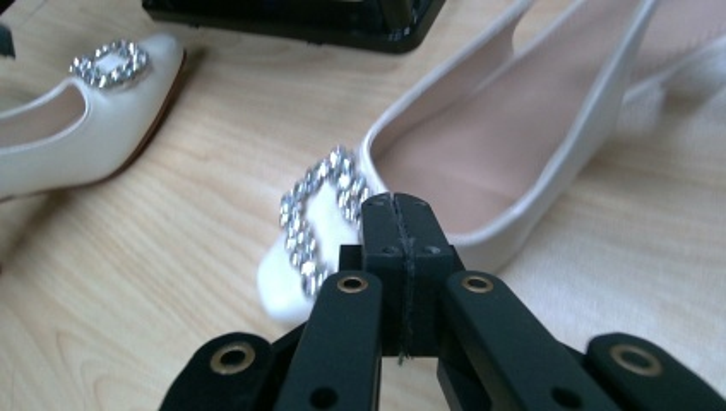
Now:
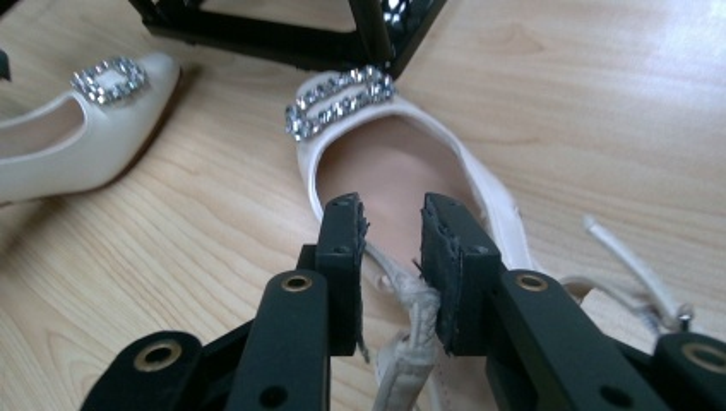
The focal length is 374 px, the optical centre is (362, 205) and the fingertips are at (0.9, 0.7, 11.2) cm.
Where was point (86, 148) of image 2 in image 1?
[88, 135]
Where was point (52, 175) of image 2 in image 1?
[54, 166]
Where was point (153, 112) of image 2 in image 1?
[157, 97]
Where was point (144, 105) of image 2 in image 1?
[148, 89]
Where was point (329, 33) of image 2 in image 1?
[341, 3]
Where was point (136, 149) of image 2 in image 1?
[141, 137]
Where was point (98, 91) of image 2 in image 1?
[98, 75]
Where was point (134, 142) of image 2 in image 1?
[139, 130]
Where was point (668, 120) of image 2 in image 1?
out of view
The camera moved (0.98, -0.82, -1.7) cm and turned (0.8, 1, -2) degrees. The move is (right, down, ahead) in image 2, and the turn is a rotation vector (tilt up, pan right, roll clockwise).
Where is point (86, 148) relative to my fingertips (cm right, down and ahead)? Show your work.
In image 1: (88, 135)
Lens distortion: small
With the camera's turn undone = (88, 135) rotated by (-0.8, -1, 2) degrees = (81, 130)
Disparity in y = 130 - 148 = -18 px
Pixels from centre = 130 - 205 = -75 px
Depth = (focal length * move down - pixels from centre * move ahead) / disparity = (374 * (-0.82) - (-75) * (-1.7)) / (-18) = (-306.68 - 127.5) / (-18) = -434.18 / (-18) = 24.1 cm
Right of the camera: about -18.0 cm
Down from the camera: about -3.7 cm
From the fingertips = (right, down, depth) - fingertips = (-18.0, -3.7, 24.1) - (0.9, 0.7, 11.2) = (-18.9, -4.4, 12.9) cm
Is that point where the fingertips would close? no
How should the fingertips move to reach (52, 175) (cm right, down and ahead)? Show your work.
In image 1: (54, 166)
Lens distortion: small, but there's too little parallax to triangulate reliably
Estimated depth: about 23.5 cm
Right of the camera: about -19.7 cm
Down from the camera: about -1.9 cm
From the fingertips = (right, down, depth) - fingertips = (-19.7, -1.9, 23.5) - (0.9, 0.7, 11.2) = (-20.6, -2.6, 12.3) cm
Is that point where the fingertips would close? no
